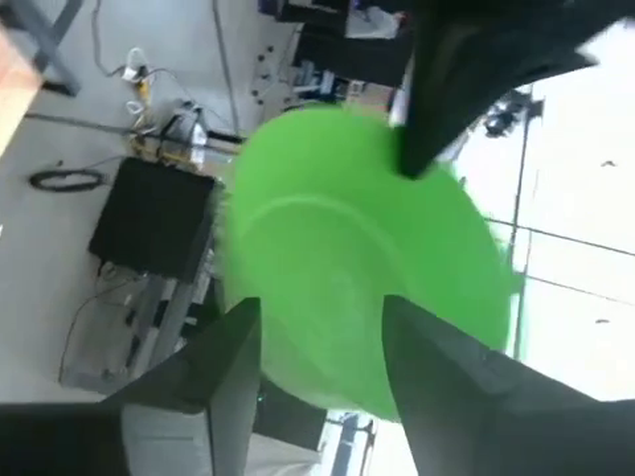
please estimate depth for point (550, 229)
3.73 meters
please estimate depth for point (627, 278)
3.66 meters
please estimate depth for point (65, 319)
2.21 meters
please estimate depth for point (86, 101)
1.92 meters
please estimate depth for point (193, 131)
3.00 meters
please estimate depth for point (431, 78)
0.16 meters
